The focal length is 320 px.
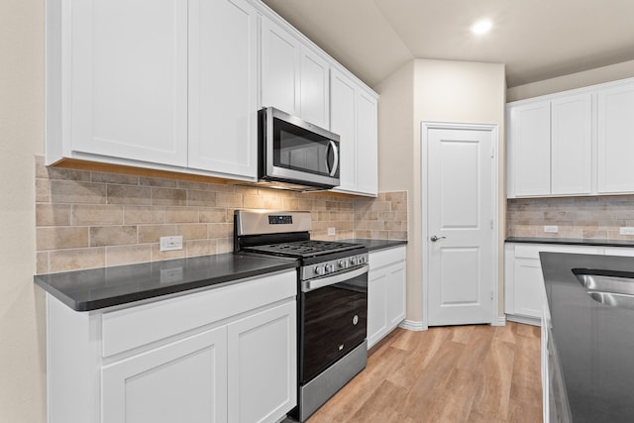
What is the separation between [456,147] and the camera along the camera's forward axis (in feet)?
10.6

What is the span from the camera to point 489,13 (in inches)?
99.0

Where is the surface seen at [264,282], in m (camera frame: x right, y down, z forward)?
(-0.26, 0.35, 1.55)

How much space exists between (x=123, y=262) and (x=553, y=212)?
415cm

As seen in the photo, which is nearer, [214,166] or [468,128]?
[214,166]

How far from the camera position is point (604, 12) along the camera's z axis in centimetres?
250

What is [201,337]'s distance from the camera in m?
1.27

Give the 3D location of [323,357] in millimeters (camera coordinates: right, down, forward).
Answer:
(39, 879, 1915)

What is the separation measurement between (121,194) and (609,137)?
13.7 ft

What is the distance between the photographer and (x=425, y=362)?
98.1 inches

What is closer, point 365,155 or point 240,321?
point 240,321

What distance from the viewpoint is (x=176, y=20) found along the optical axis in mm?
1485

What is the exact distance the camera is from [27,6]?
1320 mm

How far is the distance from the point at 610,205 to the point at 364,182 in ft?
8.62

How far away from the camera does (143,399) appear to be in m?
1.10

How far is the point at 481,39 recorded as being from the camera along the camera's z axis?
286 centimetres

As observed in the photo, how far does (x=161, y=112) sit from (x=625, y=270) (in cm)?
214

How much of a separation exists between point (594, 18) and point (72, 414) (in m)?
4.13

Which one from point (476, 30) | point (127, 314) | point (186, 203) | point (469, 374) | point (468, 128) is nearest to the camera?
point (127, 314)

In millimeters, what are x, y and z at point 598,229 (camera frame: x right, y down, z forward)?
(2984, 189, 3357)

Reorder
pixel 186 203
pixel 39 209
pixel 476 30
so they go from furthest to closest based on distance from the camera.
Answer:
pixel 476 30, pixel 186 203, pixel 39 209

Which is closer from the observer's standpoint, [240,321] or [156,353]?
[156,353]

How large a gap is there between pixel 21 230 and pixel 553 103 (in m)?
4.38
